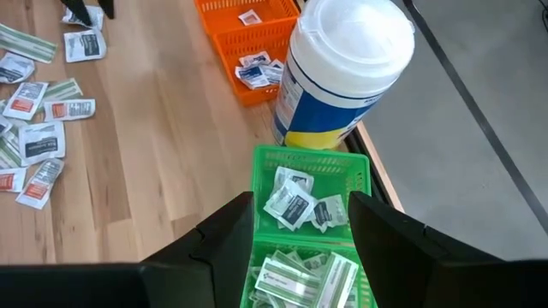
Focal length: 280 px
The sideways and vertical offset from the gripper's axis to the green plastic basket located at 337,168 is 7.4 cm to the right and 10.2 cm down.
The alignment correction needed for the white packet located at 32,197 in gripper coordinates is 31.5 cm to the left and 11.5 cm down.
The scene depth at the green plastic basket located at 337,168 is 39.3 cm.
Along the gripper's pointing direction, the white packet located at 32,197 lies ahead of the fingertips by 20.2 cm.
